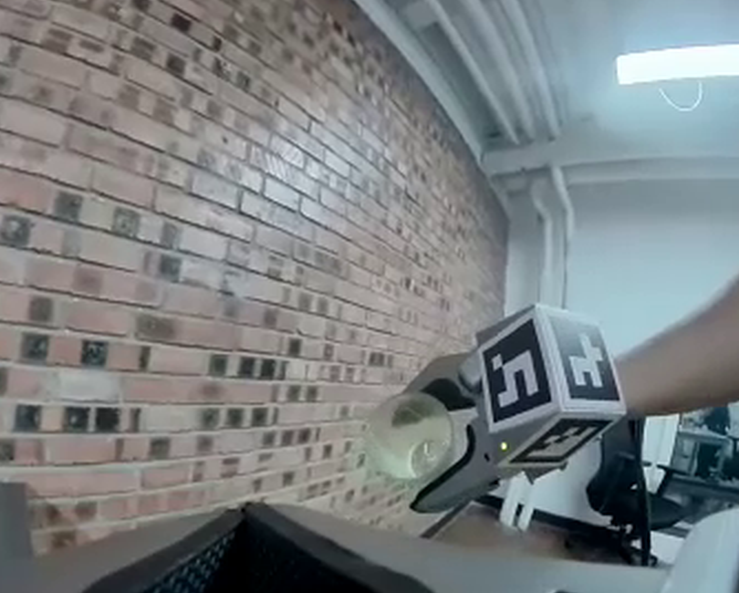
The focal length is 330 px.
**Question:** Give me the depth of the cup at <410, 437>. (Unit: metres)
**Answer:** It's 0.274 m away.

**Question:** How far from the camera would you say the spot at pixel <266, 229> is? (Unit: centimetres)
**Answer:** 75.3 cm or so.

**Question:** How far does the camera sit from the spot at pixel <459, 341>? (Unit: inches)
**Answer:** Its depth is about 75.7 in.

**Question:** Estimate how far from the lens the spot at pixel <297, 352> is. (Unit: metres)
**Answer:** Roughly 0.839 m.

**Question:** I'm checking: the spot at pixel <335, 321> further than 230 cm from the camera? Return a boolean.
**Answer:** false

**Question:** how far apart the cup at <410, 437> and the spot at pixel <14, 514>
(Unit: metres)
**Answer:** The distance is about 0.525 m.

